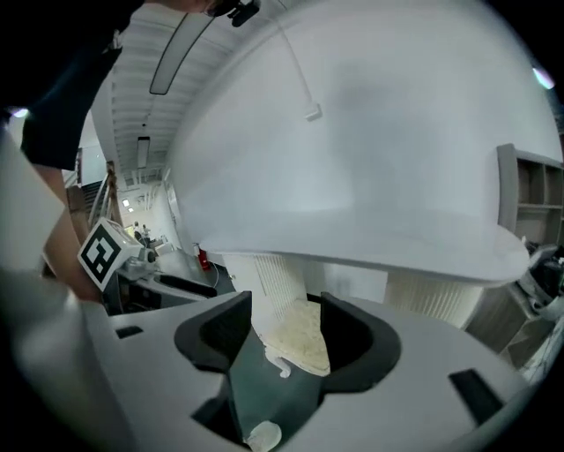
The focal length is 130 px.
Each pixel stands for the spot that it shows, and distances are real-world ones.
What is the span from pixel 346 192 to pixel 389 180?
230 mm

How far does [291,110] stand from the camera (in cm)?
70.9

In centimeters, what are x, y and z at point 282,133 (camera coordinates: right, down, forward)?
(-0.3, -60.6, 79.5)

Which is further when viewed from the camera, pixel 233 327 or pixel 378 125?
pixel 378 125

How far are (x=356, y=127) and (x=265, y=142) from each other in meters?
0.618

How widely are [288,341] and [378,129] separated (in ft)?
3.373

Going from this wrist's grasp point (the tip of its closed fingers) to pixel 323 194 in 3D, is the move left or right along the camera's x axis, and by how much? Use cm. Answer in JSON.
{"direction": "right", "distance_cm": 25.1}

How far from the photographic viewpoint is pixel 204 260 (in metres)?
1.965

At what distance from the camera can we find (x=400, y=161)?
0.489 m

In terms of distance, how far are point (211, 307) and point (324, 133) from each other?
2.817 ft

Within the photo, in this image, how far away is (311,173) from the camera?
0.770m

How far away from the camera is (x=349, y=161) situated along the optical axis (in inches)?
24.78

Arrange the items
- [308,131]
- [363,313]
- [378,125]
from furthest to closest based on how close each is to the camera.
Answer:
[308,131], [378,125], [363,313]

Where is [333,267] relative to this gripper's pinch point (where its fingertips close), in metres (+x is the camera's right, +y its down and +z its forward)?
(0.354, 0.242, 0.750)

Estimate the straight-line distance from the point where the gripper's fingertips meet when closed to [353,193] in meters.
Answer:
0.717

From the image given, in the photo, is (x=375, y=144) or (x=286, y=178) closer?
(x=375, y=144)

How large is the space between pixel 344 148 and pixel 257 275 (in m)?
0.771

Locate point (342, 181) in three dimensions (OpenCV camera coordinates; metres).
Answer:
(0.329, -0.235, 0.682)

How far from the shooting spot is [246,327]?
87 millimetres

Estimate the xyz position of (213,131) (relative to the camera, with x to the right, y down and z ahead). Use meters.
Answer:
(-0.770, -1.033, 1.207)

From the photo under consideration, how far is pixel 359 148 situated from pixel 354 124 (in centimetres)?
13.4

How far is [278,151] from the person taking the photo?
854 mm

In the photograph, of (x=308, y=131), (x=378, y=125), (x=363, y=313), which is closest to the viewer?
(x=363, y=313)

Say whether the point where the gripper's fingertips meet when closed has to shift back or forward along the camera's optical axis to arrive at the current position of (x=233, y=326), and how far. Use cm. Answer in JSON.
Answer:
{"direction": "back", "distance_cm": 3.3}

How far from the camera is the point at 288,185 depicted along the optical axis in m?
0.882

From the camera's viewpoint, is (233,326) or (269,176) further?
(269,176)

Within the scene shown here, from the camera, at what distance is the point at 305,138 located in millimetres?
722
